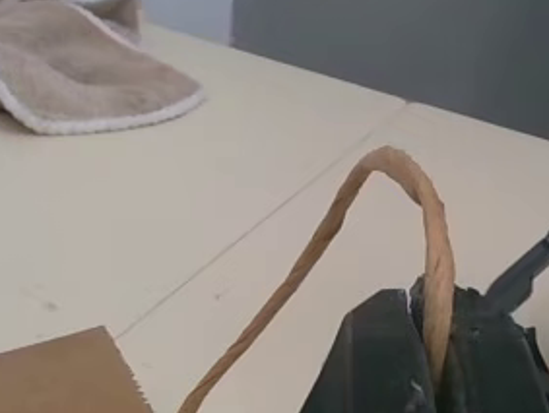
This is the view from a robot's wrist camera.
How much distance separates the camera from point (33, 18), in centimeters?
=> 76.4 centimeters or so.
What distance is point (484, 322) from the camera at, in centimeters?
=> Somewhere near 7.7 centimeters.
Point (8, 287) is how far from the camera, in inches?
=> 17.7 inches or so.
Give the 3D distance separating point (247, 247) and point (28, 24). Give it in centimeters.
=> Straight line: 39.0 centimeters.
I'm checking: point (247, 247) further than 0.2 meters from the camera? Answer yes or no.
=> yes
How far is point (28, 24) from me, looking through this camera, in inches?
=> Around 29.8 inches.
